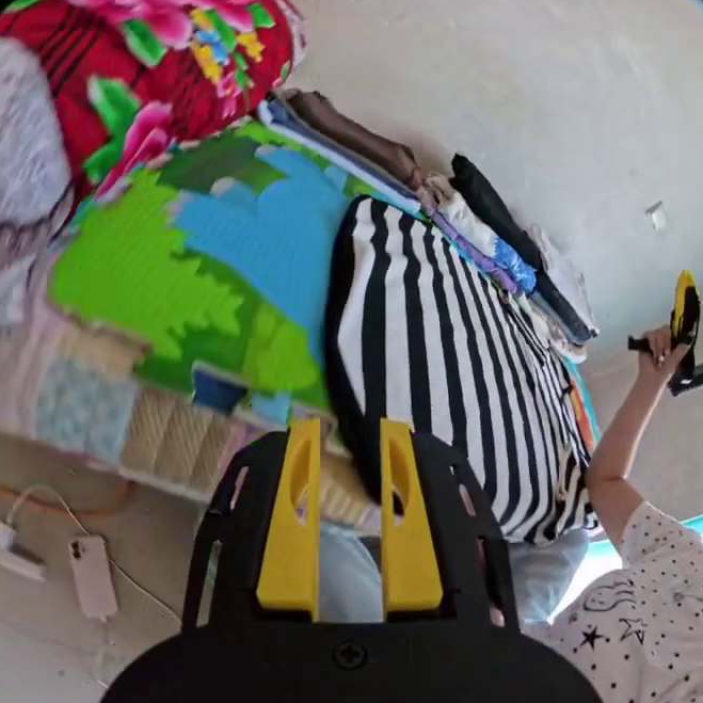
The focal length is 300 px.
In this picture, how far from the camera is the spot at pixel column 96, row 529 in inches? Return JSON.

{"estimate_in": 21.5}

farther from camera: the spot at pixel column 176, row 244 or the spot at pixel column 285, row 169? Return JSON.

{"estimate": "spot at pixel column 285, row 169"}

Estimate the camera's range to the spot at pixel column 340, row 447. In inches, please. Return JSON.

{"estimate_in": 11.9}

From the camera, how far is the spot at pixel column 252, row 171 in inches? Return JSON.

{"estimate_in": 18.0}

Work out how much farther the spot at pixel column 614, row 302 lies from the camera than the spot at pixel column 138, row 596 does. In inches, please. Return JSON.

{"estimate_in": 39.7}

